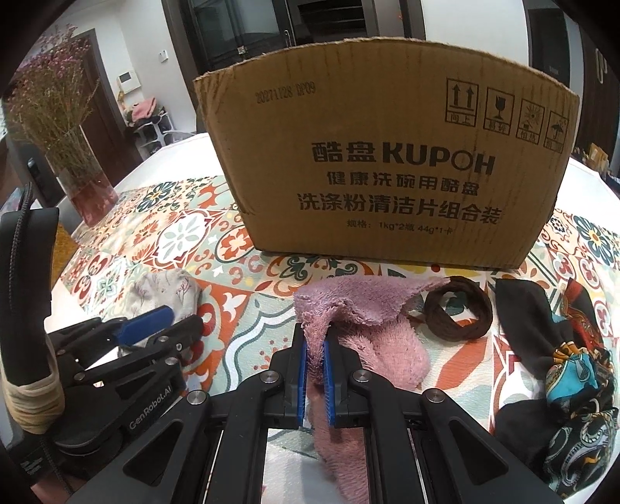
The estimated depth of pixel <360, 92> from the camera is 4 inches.
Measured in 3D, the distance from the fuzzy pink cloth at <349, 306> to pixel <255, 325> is 3 inches.
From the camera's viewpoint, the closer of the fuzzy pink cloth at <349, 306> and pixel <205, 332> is the fuzzy pink cloth at <349, 306>.
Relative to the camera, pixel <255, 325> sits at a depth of 7 inches.
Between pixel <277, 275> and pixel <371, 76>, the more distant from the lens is pixel <277, 275>.
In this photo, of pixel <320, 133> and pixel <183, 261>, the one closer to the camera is pixel <320, 133>.
